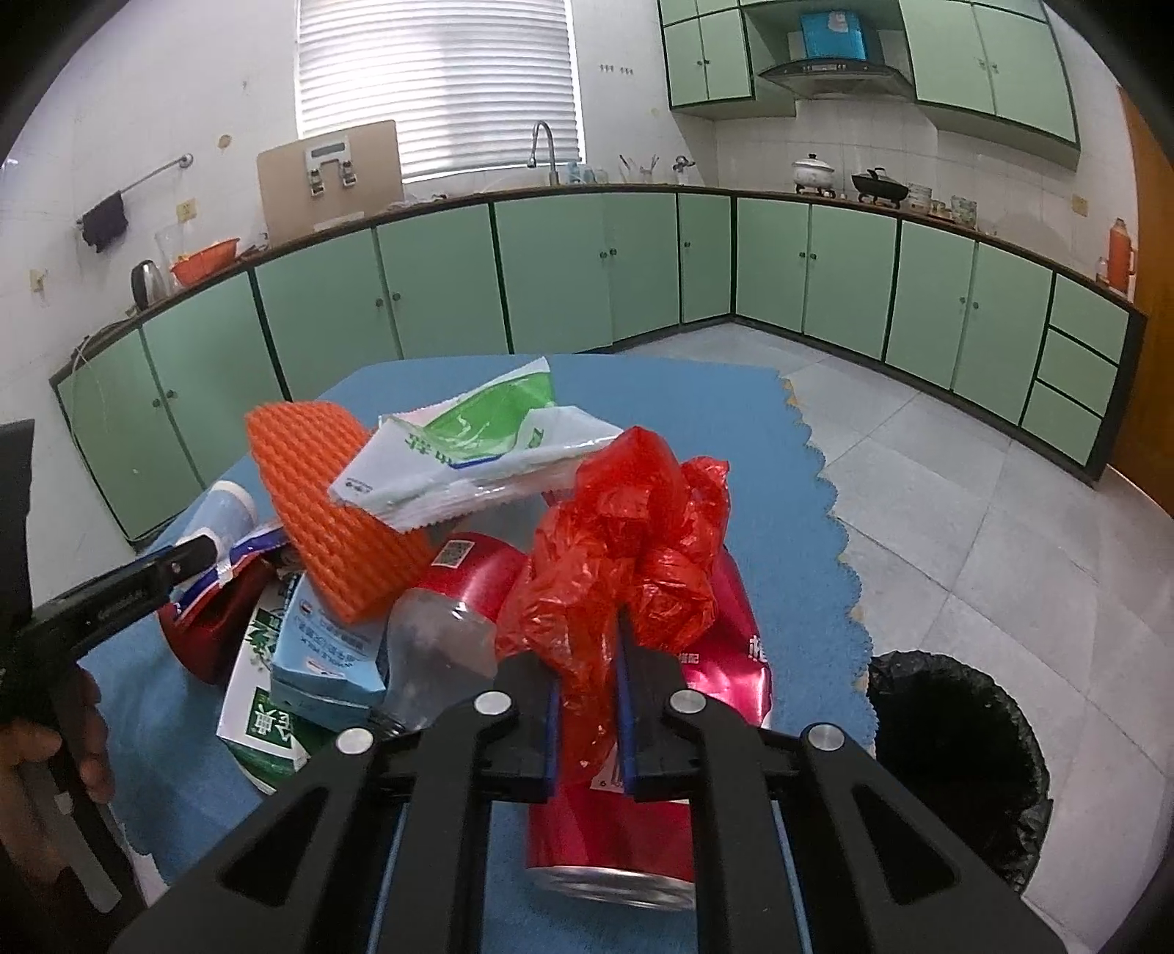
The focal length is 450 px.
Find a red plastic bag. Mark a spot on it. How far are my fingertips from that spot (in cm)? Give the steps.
Where the fingertips would meet: pixel (591, 624), depth ~ 12.9 cm
Red plastic bag: pixel (637, 538), depth ~ 12.1 cm
Ahead = object depth - fingertip depth = 12.1 - 12.9 = -0.8 cm
Right of the fingertips ~ 1.2 cm
Down from the fingertips ~ -2.6 cm
Straight-line distance = sqrt(ahead**2 + right**2 + down**2) = sqrt((-0.8)**2 + 1.2**2 + (-2.6)**2) = 3.0 cm
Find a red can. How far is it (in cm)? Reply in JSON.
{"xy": [593, 842], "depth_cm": 9.1}
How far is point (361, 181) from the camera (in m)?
1.18
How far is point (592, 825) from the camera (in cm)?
9.6
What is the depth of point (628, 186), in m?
1.58
